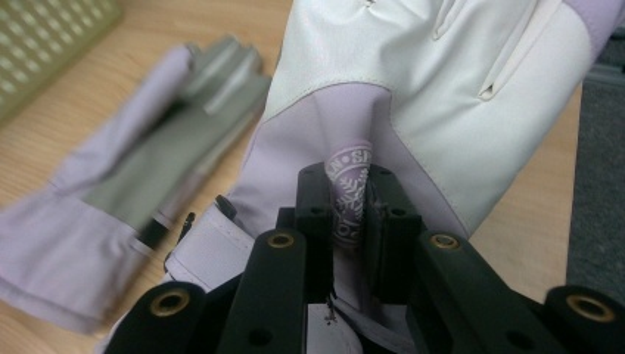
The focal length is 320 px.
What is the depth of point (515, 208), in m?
0.196
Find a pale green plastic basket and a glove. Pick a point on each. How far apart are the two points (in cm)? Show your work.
Pale green plastic basket: pixel (50, 28), depth: about 31.8 cm
Glove: pixel (83, 230), depth: about 19.5 cm
Difference across the image: about 21.8 cm
Depth difference = 31.8 - 19.5 = 12.3 cm
Total distance = sqrt(difference across the image^2 + depth difference^2) = sqrt(21.8^2 + 12.3^2) = 25.0 cm
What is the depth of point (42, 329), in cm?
20.1
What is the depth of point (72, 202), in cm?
20.9
